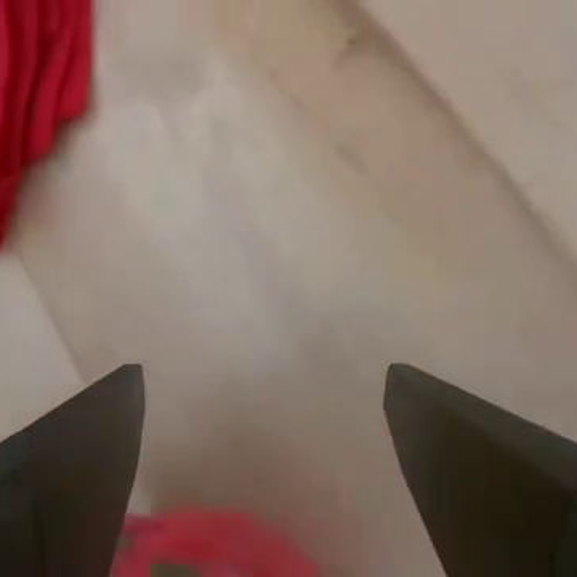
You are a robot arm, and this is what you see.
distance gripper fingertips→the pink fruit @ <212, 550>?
0.070 m

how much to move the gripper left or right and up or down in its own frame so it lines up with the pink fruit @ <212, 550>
0.014 m to the left, 0.066 m down

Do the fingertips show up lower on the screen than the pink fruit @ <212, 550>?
no

